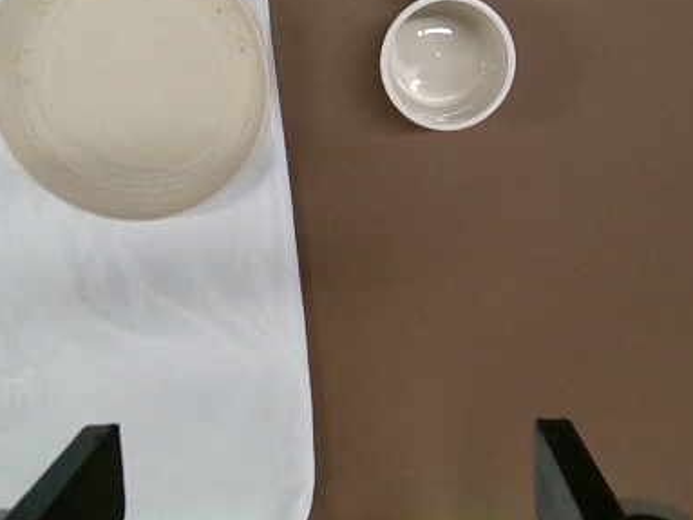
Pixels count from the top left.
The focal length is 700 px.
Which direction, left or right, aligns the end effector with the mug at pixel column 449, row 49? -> To grasp the mug at pixel column 449, row 49, the jaws have to slide right.
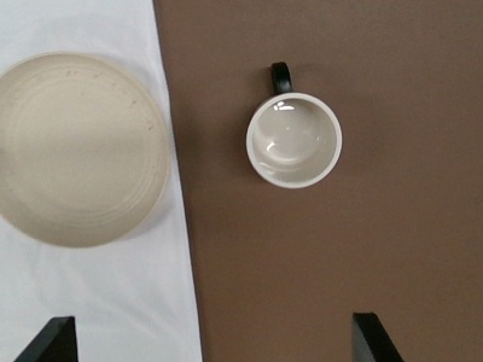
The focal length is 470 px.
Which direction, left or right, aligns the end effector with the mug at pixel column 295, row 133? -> To grasp the mug at pixel column 295, row 133, the jaws have to slide right.
